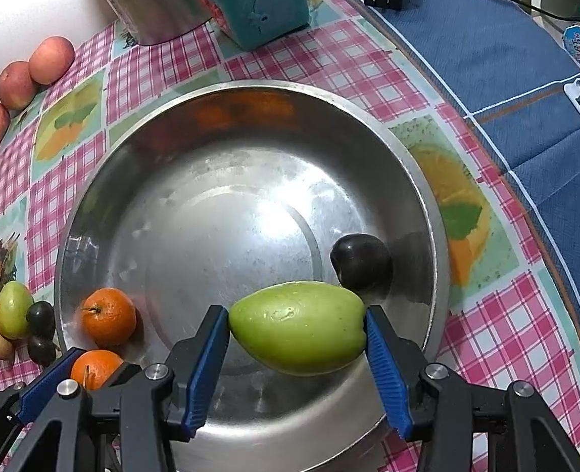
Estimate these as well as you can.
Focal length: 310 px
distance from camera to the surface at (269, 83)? From the viewpoint of this photo, the surface at (269, 83) is 171 mm away.
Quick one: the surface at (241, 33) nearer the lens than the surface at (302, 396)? no
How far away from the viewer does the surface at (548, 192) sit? The surface at (548, 192) appears at a camera distance of 150 mm.
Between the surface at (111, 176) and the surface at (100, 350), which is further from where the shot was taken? Of the two, the surface at (100, 350) and the surface at (111, 176), the farther is the surface at (111, 176).
